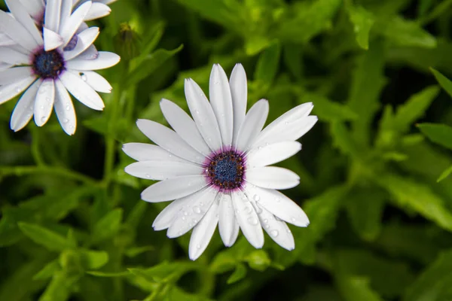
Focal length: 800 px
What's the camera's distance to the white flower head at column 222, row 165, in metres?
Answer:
The depth is 0.245 m.
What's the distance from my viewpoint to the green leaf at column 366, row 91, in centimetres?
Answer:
The depth is 30.9 cm.
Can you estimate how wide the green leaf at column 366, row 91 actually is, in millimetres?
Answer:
It's about 11 mm across.
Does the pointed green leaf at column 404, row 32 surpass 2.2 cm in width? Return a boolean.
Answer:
false
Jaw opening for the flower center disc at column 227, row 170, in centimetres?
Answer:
Maybe 1.2 cm.
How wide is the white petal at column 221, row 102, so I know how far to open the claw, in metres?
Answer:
Best guess: 0.006 m.
